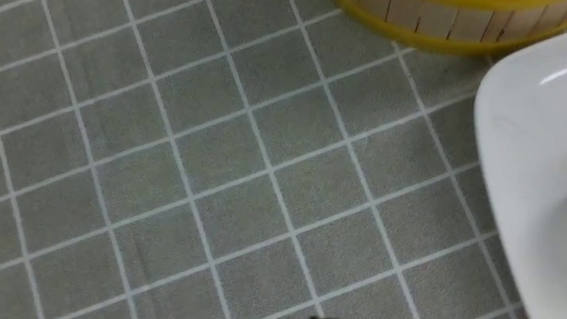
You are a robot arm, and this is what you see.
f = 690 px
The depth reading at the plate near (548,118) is 40 cm.
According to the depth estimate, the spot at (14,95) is 42 cm from the camera.
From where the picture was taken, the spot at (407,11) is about 38 cm away.
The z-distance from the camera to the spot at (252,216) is 39 cm.
